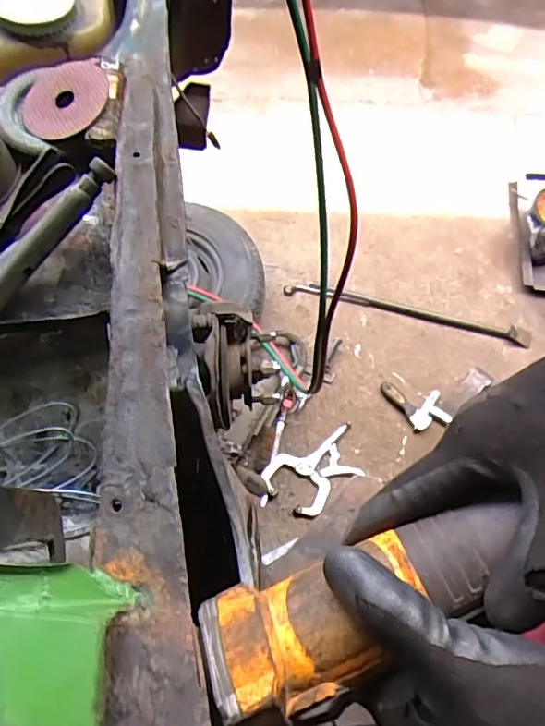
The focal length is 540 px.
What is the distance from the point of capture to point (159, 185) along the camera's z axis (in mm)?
377

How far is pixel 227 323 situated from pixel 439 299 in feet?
2.902

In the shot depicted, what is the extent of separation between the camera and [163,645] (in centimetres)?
24.6

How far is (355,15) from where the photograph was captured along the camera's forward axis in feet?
7.188

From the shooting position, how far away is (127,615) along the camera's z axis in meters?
0.248

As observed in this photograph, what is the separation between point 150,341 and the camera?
0.321 metres

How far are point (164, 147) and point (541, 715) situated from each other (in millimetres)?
400

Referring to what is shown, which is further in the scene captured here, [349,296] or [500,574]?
[349,296]

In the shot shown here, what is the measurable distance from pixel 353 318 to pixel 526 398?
1.301m

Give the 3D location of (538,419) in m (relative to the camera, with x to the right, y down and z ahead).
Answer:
(0.118, 0.025, 0.239)

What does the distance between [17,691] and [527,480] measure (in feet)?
0.744

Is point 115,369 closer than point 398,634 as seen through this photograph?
No

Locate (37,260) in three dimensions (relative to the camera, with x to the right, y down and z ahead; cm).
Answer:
(-16.0, -7.0, 36.9)

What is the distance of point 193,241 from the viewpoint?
1482 mm

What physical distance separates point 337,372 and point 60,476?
1.136 meters

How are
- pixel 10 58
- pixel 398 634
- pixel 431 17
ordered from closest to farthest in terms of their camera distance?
pixel 398 634
pixel 10 58
pixel 431 17

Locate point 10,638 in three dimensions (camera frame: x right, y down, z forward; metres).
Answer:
(-0.105, 0.110, 0.217)

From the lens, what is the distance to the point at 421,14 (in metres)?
2.284

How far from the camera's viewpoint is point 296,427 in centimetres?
138.8

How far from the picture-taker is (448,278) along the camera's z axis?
63.77 inches

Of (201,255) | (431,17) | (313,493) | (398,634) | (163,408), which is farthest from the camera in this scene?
(431,17)

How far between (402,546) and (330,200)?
5.264 feet

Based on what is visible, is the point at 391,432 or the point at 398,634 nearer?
the point at 398,634
